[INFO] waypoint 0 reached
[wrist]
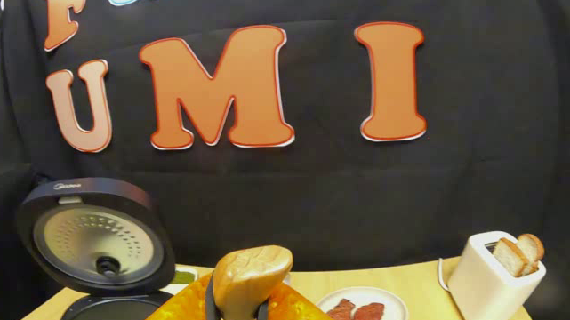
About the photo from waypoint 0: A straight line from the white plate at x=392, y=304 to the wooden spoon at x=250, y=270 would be 563 millimetres long.
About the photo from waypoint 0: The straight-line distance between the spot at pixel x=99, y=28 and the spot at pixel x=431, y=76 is 899 millimetres.
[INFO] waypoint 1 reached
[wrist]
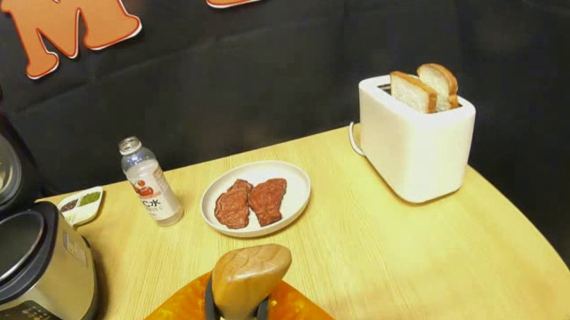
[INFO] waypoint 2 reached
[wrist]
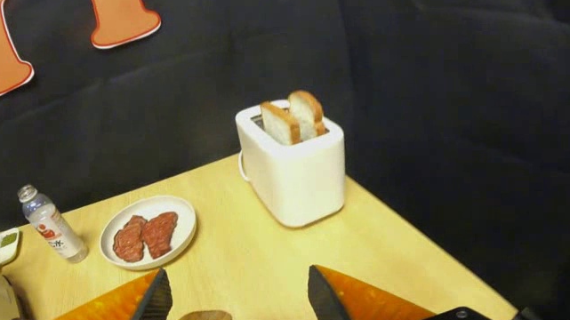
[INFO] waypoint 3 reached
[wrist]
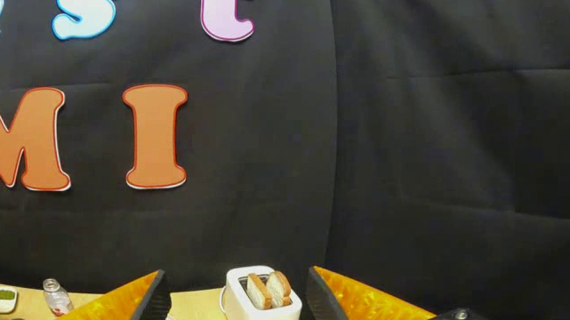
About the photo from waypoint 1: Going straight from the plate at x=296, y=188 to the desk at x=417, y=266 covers 268 millimetres.
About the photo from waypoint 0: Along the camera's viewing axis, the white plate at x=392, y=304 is 509 millimetres out.
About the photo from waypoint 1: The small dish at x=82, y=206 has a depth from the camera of 578 millimetres.
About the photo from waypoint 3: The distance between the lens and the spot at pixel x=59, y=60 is 508 millimetres.
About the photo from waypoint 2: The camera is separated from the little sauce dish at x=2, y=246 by 418 millimetres.
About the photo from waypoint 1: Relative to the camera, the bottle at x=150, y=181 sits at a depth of 438 millimetres.
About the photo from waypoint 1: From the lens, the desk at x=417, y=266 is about 319 millimetres away.
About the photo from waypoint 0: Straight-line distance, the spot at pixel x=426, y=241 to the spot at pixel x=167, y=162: 749 millimetres.
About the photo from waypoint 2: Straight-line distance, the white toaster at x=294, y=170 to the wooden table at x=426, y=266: 247 millimetres.
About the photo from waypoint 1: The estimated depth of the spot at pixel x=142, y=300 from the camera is 326 millimetres.
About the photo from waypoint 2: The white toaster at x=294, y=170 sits 384 millimetres from the camera.
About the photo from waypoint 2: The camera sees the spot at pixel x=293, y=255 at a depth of 399 millimetres.
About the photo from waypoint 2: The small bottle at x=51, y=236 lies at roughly 361 millimetres from the camera.
